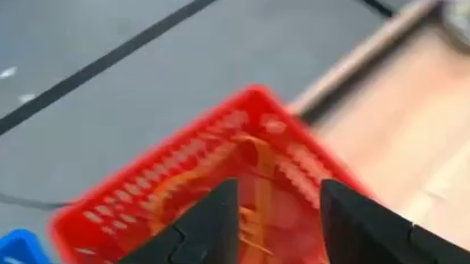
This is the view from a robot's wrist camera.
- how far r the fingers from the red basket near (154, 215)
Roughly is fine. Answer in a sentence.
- The red basket near (154, 215) is located 16 cm from the end effector's fingertips.
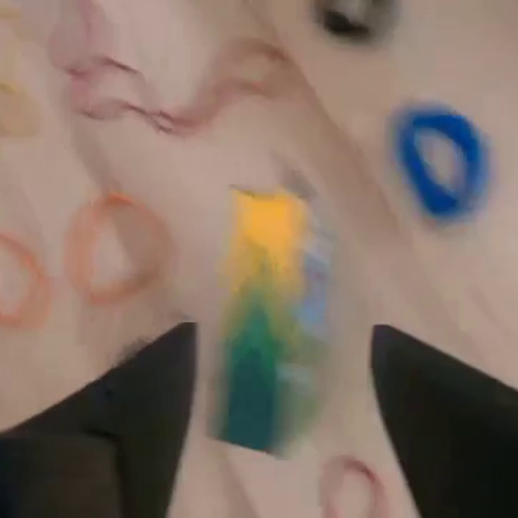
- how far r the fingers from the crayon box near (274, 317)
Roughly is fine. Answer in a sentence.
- The crayon box near (274, 317) is located 5 cm from the end effector's fingertips.
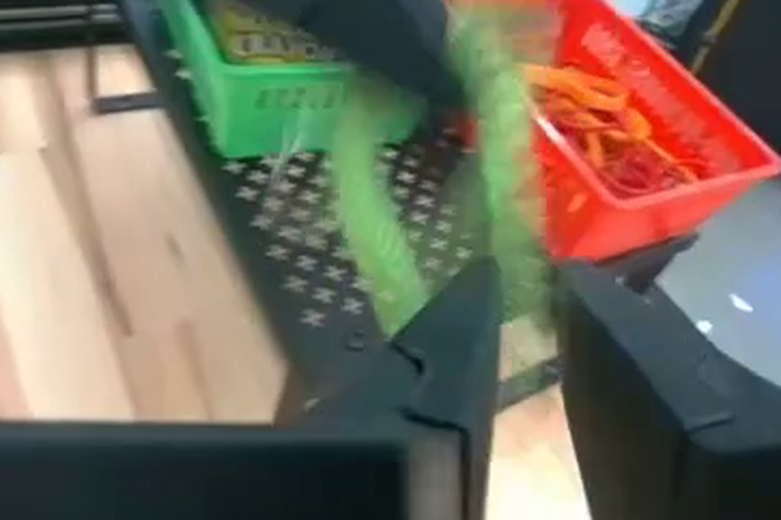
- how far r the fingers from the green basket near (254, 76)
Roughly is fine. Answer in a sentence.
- The green basket near (254, 76) is located 18 cm from the end effector's fingertips.
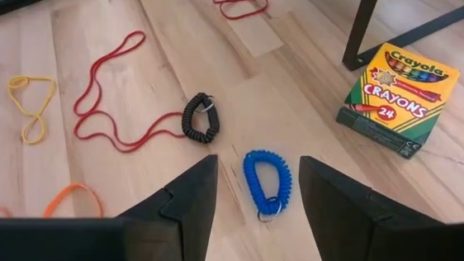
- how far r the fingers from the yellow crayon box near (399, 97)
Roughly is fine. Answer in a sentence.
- The yellow crayon box near (399, 97) is located 19 cm from the end effector's fingertips.
